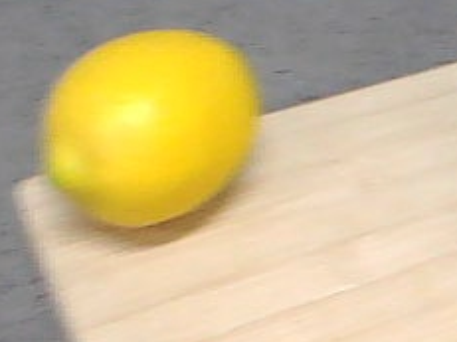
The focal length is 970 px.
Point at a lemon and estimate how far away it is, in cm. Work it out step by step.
Pixel: (153, 115)
Edge pixels: (44, 128), (254, 128)
Apparent size = 254 - 44 = 210 px
Real size ≈ 7.2 cm
Depth = focal length · real size / apparent size = 970 · 7.2 / 210 = 33.3 cm
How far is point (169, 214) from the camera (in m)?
0.342
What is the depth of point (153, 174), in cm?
32.2
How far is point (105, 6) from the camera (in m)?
0.477
